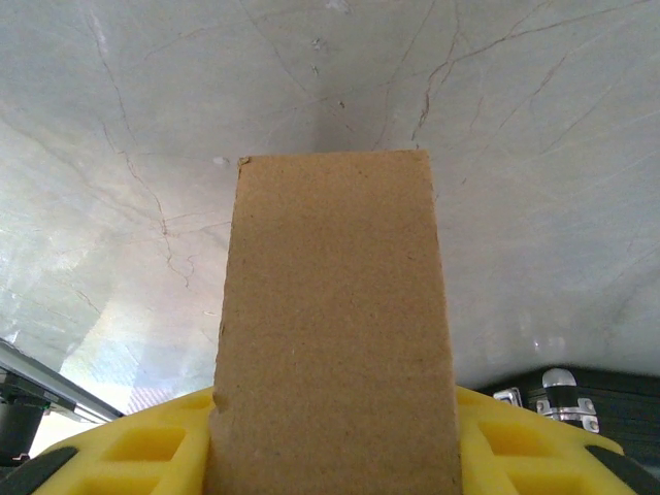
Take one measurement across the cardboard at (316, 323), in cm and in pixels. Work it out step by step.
Actual span: about 3.8 cm
Edge pixels: (222, 323), (446, 323)
Apparent span = 446 - 222 = 224 px
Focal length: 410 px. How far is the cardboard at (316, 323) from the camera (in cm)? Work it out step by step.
Distance = focal length * actual span / apparent span = 410 * 3.8 / 224 = 7.0 cm
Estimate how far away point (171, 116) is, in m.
0.11
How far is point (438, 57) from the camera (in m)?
0.09
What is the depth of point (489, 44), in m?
0.09
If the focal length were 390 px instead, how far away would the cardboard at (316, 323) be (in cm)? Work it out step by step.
Distance = focal length * actual span / apparent span = 390 * 3.8 / 224 = 6.6 cm
